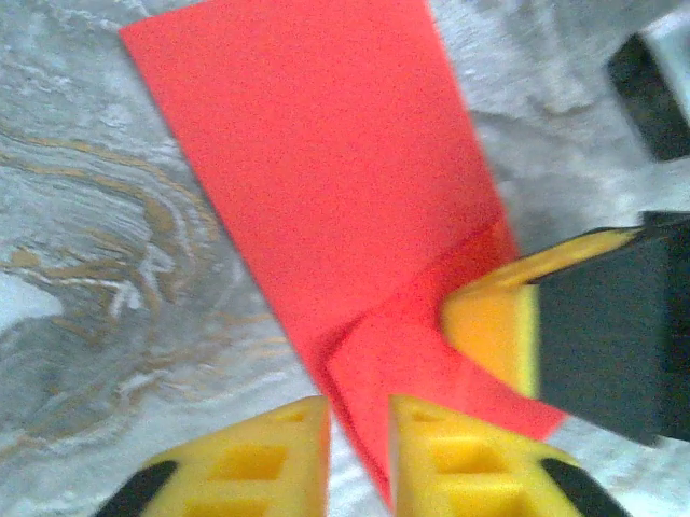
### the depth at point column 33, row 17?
9.8 cm

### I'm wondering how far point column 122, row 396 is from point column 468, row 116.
14.5 cm

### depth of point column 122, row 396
11.2 cm

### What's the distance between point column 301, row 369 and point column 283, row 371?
0.6 cm

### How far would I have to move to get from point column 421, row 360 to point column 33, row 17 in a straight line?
14.7 cm

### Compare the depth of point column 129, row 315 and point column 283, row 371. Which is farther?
Point column 283, row 371

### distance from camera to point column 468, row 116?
15.7 cm

